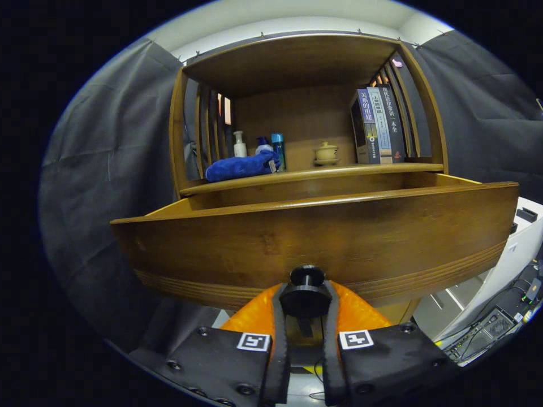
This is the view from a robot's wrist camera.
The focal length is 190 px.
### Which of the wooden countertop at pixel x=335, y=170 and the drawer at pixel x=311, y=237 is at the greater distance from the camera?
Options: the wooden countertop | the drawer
the wooden countertop

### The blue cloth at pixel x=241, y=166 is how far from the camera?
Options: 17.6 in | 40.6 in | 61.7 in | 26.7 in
17.6 in

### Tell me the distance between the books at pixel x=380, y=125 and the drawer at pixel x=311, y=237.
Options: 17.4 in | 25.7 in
17.4 in

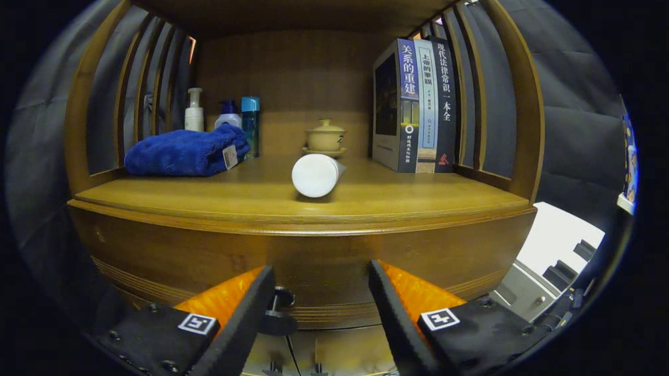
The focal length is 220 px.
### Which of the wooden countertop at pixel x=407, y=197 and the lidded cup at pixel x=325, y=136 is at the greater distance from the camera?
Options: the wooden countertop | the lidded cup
the lidded cup

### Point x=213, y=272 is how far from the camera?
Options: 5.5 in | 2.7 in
5.5 in

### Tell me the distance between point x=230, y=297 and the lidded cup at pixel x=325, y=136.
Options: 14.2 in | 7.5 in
14.2 in

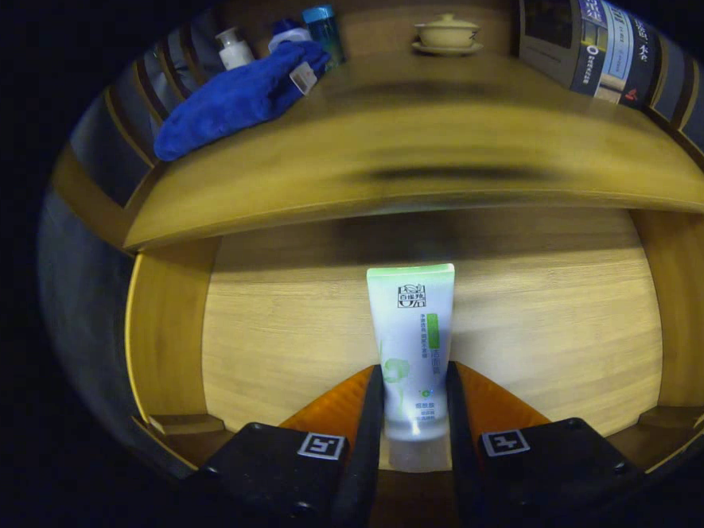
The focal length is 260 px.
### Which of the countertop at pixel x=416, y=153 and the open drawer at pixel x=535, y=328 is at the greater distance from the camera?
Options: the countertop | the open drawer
the open drawer

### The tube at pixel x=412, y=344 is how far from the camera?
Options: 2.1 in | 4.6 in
4.6 in

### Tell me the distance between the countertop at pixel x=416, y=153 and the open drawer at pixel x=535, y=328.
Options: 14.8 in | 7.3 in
7.3 in

